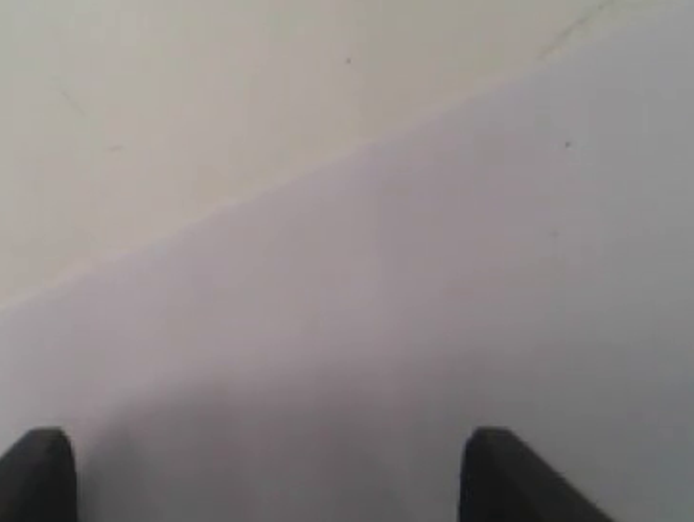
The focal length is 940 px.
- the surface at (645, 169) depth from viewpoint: 14.7 cm.
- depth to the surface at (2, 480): 9.9 cm.
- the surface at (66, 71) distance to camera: 12.7 cm.
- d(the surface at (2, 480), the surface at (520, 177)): 8.4 cm.
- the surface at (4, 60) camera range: 12.6 cm.
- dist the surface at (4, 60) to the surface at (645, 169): 9.4 cm.
